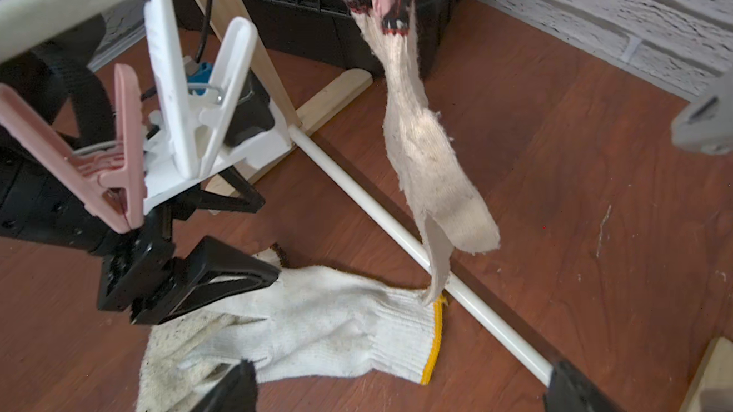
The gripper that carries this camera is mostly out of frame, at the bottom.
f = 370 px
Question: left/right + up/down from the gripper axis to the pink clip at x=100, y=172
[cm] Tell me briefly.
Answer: You'd move 11.7 centimetres to the left and 2.3 centimetres up.

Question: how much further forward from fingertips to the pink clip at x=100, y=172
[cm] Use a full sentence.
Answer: The remaining forward travel before the fingers are even with the pink clip at x=100, y=172 is 6.5 centimetres.

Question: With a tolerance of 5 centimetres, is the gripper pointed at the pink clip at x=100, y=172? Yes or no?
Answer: No.

